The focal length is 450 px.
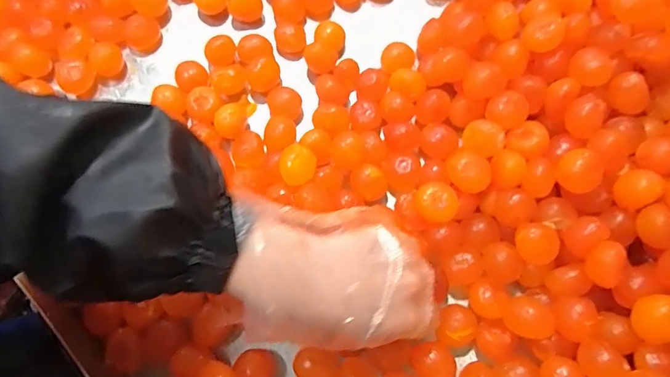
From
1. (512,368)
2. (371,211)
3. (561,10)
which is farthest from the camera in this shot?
(561,10)

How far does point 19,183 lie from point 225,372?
17.9cm

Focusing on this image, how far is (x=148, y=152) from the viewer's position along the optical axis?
0.229m

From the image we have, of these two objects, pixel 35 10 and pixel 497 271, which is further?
pixel 35 10

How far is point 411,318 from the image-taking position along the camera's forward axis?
10.90 inches

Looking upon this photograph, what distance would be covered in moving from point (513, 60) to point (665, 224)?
16.4 cm

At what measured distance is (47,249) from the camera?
0.214 metres

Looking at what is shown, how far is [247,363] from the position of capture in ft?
1.082

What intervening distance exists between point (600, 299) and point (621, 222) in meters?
0.058

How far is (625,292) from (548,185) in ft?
0.289

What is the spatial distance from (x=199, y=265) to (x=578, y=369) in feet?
0.852

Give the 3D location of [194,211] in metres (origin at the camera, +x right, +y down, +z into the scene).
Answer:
(-0.071, 0.012, 0.227)

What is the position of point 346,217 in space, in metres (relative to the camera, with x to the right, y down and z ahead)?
(0.007, 0.019, 0.289)

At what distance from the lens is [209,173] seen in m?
0.253

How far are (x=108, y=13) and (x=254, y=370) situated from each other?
34.9 centimetres

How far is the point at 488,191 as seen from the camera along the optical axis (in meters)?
0.357

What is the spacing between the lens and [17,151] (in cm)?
20.0

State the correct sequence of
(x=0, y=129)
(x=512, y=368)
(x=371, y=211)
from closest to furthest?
(x=0, y=129), (x=371, y=211), (x=512, y=368)

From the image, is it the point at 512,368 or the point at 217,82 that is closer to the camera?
the point at 512,368

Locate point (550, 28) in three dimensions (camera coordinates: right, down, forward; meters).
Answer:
(0.171, -0.127, 0.356)

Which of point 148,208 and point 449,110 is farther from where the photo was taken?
point 449,110

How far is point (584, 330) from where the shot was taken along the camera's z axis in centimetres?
30.5

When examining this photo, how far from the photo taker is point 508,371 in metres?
0.327
